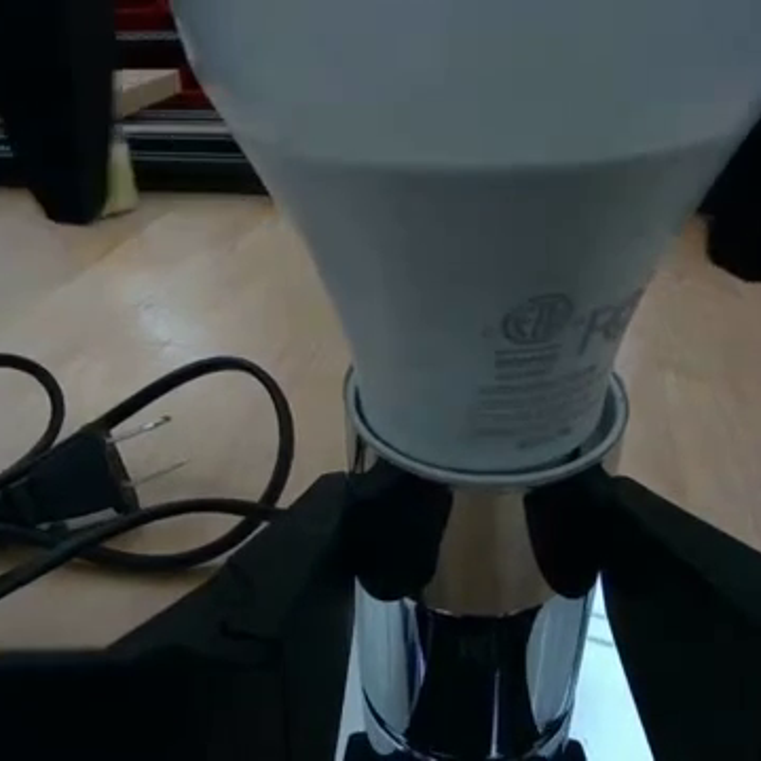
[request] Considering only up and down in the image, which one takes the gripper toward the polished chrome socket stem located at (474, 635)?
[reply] down
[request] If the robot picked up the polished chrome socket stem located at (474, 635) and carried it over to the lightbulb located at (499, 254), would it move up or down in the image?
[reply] up
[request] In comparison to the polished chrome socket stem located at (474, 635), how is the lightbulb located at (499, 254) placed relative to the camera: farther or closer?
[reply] closer
